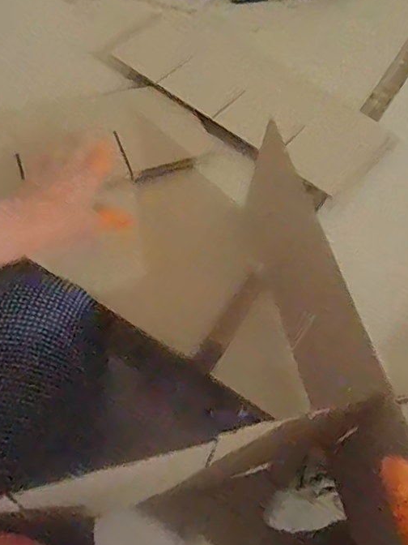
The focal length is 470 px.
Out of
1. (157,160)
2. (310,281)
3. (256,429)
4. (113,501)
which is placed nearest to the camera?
(113,501)

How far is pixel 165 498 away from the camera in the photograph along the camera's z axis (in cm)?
38.9

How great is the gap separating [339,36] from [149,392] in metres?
0.62

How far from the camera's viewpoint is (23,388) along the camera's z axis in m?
0.41

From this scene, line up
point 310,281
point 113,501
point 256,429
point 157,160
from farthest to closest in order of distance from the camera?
point 157,160 > point 310,281 > point 256,429 > point 113,501

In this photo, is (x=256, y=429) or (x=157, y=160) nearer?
(x=256, y=429)

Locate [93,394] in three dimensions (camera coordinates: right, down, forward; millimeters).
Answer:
(-101, 112, 433)

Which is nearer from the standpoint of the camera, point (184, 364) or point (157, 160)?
point (184, 364)

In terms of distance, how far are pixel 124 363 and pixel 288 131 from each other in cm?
34.2

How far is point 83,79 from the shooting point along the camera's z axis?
60.7 centimetres

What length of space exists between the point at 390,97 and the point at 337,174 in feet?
0.65

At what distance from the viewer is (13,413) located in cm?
40.1

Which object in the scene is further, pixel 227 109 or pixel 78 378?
pixel 227 109

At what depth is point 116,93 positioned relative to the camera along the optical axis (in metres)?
0.60

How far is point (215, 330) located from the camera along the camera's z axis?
470 millimetres

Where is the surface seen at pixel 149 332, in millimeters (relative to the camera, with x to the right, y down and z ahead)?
(-53, 58, 454)

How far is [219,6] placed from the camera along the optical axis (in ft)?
2.44

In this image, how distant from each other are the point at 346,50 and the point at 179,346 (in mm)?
545

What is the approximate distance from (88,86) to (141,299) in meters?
0.31

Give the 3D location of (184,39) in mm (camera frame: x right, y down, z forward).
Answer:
(-27, -332, 667)

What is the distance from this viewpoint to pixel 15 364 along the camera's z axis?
15.96 inches

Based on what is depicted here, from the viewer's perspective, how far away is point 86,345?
43.4 cm

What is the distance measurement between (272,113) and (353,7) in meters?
0.33
